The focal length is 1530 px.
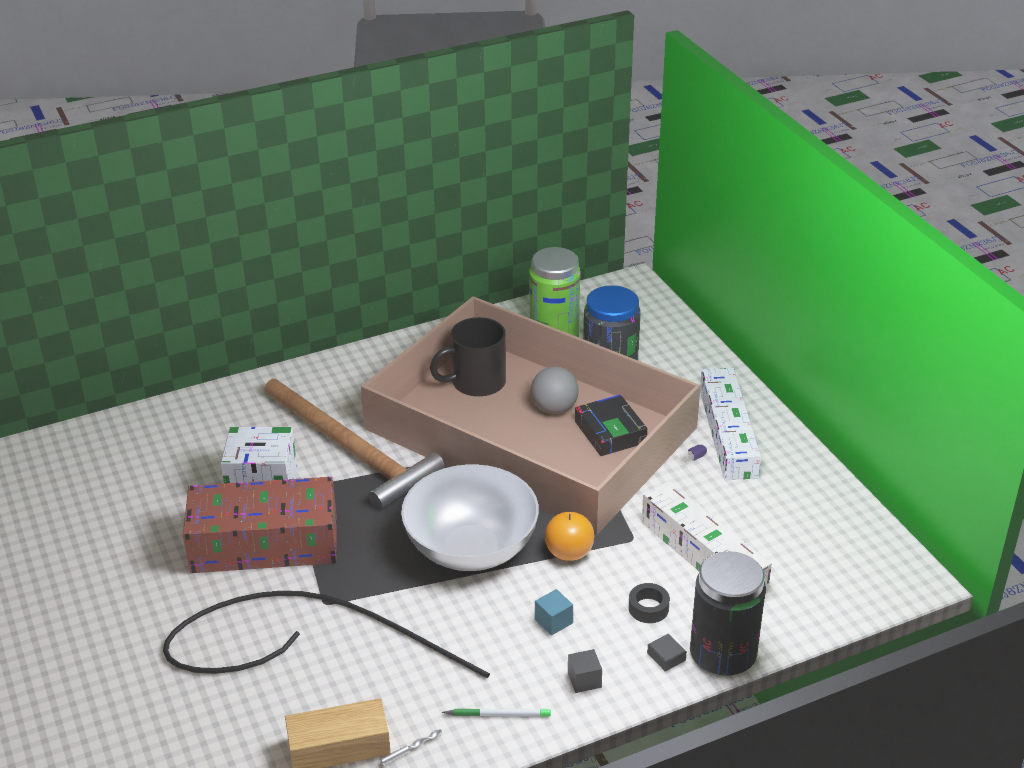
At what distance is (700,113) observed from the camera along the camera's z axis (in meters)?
2.20

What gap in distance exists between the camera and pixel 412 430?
2.06 meters

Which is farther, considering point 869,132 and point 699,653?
point 869,132

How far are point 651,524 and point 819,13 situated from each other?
2.69 metres

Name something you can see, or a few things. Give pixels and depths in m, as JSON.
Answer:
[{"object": "plug", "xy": [694, 453], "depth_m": 2.058}, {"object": "jar", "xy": [727, 613], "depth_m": 1.696}]

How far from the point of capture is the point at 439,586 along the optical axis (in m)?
1.88

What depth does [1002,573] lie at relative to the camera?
184.4 cm

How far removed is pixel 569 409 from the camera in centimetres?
214.9

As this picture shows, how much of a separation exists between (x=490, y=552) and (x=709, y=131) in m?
0.70

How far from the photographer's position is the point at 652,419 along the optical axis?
2130mm

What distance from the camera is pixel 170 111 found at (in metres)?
2.06

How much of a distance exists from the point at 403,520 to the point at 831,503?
22.09 inches

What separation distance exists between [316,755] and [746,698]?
109.4 centimetres

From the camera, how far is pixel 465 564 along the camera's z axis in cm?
184.4

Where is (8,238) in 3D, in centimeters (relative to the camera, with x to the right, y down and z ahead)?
(-67.5, -19.5, 205.5)

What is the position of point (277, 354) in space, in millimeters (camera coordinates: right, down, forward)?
(-360, -45, 2355)

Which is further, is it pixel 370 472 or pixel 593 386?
pixel 593 386

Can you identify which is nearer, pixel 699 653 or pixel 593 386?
pixel 699 653
